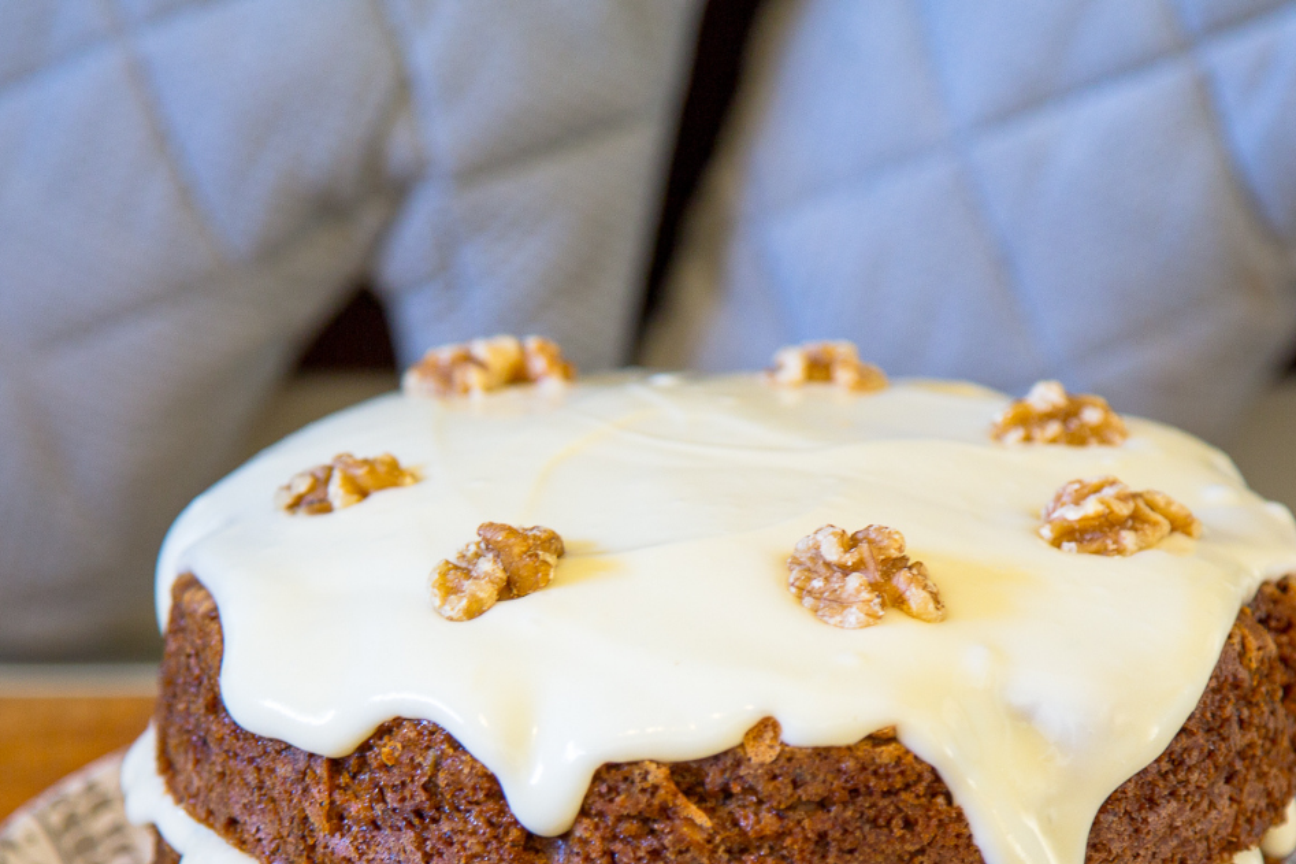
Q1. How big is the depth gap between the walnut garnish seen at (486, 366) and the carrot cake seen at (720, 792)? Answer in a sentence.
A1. The walnut garnish seen at (486, 366) sits deeper in the scene than the carrot cake seen at (720, 792), by 124 millimetres.

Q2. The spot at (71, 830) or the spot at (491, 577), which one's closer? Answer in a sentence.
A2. Of the spot at (71, 830) and the spot at (491, 577), the one nearer the lens is the spot at (491, 577).

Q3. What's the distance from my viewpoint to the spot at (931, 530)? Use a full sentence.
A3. The camera's distance to the spot at (931, 530) comes out to 437 millimetres.

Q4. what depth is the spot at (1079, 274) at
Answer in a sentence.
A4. Looking through the camera, the spot at (1079, 274) is about 652 millimetres away.

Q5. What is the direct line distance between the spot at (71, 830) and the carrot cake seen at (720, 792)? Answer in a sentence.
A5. The carrot cake seen at (720, 792) lies at a distance from the spot at (71, 830) of about 201 millimetres.

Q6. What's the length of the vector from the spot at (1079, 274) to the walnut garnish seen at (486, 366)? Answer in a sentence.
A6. The straight-line distance between the spot at (1079, 274) and the walnut garnish seen at (486, 366) is 193 millimetres.

